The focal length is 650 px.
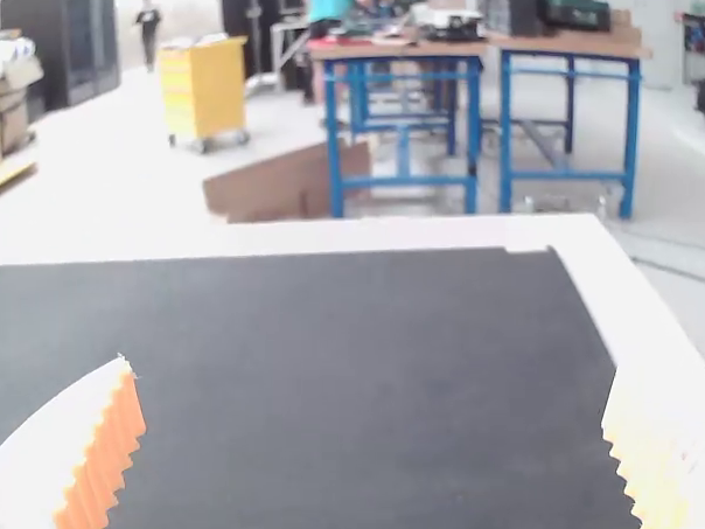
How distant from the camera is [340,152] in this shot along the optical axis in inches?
130.21

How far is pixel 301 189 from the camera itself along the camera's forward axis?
10.802 feet

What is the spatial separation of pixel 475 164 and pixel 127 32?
6.145 m

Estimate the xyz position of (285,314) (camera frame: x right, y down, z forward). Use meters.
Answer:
(-0.085, 0.063, 0.813)

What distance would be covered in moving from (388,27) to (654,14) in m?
5.436

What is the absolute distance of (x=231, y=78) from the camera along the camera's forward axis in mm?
4848

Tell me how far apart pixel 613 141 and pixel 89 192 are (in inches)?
155.75

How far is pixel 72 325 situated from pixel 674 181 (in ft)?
13.572

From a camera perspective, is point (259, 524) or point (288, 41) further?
point (288, 41)

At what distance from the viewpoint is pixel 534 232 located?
104.3cm

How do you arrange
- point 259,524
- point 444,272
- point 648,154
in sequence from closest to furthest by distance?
1. point 259,524
2. point 444,272
3. point 648,154

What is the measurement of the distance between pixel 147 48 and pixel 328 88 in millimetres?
5352

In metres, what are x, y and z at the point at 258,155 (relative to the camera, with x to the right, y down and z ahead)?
(-0.689, -0.797, 4.629)

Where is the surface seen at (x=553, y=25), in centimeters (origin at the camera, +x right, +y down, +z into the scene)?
(98.3, -118.7, 282.5)

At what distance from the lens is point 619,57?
2.763 meters

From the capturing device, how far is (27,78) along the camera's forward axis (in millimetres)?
5915

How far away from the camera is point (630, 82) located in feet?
9.257

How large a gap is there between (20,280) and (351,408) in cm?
67.6

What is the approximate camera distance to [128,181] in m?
4.348

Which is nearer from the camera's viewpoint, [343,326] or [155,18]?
[343,326]

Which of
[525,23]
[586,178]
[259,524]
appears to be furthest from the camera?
[586,178]

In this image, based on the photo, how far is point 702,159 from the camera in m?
4.487
